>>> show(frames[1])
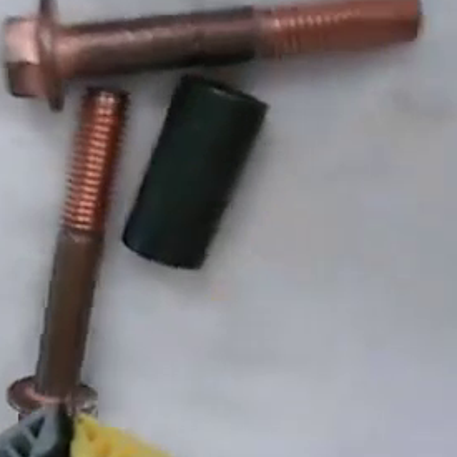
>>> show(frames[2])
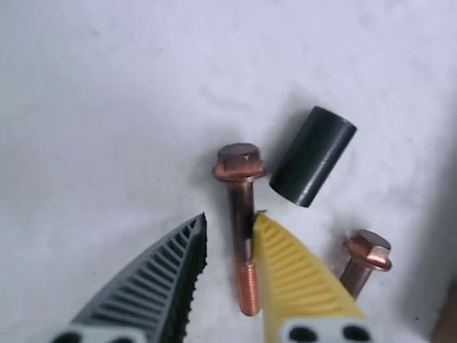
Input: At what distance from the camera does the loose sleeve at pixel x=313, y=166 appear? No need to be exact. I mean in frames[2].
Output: about 132 mm
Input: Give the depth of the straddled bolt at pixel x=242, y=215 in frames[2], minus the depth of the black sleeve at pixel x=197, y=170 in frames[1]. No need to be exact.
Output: -23 mm
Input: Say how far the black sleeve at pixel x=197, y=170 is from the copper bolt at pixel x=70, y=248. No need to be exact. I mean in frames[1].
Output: about 35 mm
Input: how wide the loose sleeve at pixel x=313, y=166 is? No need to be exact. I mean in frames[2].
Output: about 20 mm
